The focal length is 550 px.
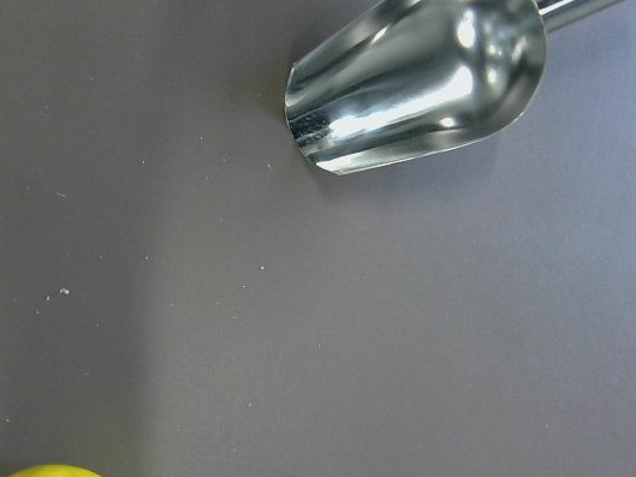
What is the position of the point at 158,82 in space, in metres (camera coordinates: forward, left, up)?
(0.329, 0.096, 0.094)

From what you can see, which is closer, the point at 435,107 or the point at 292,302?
the point at 435,107

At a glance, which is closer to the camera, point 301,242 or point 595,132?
point 301,242

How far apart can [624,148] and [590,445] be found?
0.669 ft

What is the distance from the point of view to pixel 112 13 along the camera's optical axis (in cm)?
32.2

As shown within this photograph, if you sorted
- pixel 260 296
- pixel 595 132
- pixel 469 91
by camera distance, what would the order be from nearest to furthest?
pixel 469 91, pixel 260 296, pixel 595 132

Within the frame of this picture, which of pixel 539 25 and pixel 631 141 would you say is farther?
pixel 631 141

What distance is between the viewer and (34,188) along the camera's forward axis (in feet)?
1.06

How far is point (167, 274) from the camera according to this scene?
33.8cm

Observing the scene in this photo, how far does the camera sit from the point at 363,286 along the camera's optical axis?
358 mm

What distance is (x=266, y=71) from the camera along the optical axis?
33.8 centimetres

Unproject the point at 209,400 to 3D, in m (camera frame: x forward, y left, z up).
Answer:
(0.349, 0.069, -0.103)

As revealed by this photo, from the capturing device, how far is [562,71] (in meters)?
0.37

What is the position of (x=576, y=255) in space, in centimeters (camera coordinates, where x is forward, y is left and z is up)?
(37.8, -17.2, -1.1)

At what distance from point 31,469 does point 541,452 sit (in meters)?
0.33

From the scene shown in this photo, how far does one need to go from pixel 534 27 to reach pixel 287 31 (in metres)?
0.14

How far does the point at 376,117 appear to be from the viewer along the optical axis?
327 millimetres

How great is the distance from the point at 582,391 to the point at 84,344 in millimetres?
330

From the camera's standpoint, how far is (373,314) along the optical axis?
36.0 cm

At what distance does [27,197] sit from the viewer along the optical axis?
1.058 ft

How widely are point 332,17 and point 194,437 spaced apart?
10.92 inches

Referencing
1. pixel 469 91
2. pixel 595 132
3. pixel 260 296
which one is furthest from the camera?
pixel 595 132
